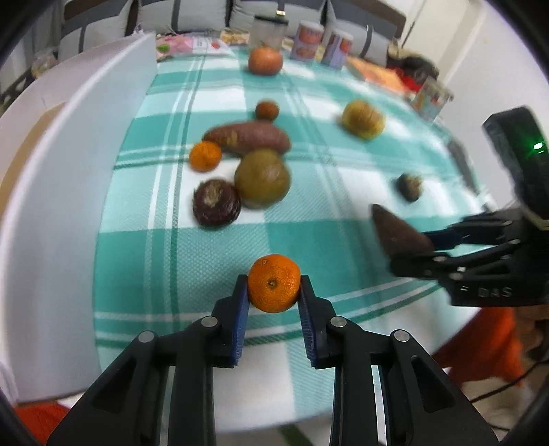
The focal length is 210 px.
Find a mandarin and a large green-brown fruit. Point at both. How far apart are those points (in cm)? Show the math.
Mandarin: pixel (273, 288), depth ~ 10.4 cm
Large green-brown fruit: pixel (262, 178), depth ~ 16.2 cm
Offset across the image ~ 6.9 cm
Depth offset = 16.2 - 10.4 = 5.8 cm
Total distance = sqrt(offset across the image**2 + depth offset**2) = sqrt(6.9**2 + 5.8**2) = 9.0 cm
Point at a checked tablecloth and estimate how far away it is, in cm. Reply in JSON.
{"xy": [192, 240], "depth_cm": 16.5}
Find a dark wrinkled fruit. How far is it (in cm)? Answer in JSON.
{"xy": [216, 203], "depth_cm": 16.0}
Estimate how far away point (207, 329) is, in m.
0.071
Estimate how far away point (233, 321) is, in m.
0.079
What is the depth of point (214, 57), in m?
0.361
